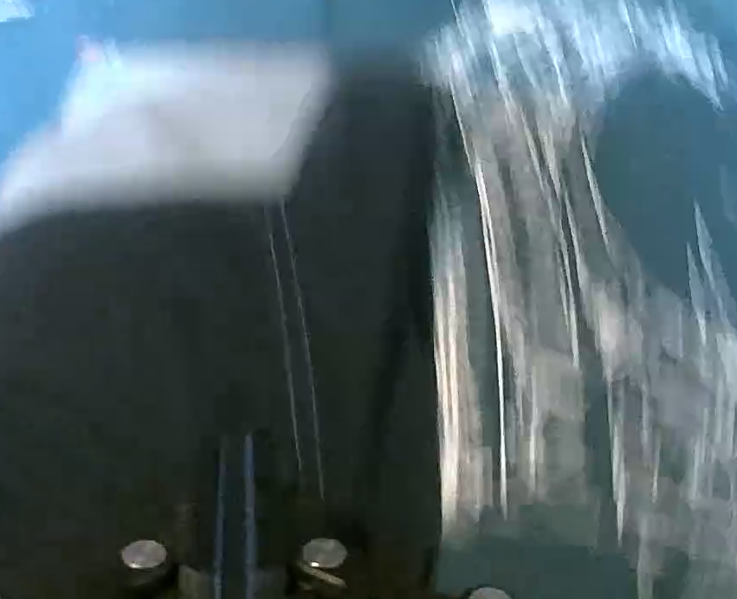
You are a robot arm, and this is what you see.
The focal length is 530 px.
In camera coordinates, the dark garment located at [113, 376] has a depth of 7.0 inches.
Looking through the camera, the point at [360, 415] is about 6.2 inches away.
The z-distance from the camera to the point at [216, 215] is 8.6 inches.
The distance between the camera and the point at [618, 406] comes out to 5.7 inches.
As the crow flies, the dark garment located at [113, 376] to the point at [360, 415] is 3.7 inches.
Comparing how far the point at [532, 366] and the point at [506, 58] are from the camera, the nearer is the point at [532, 366].
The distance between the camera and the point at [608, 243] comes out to 6.8 inches.
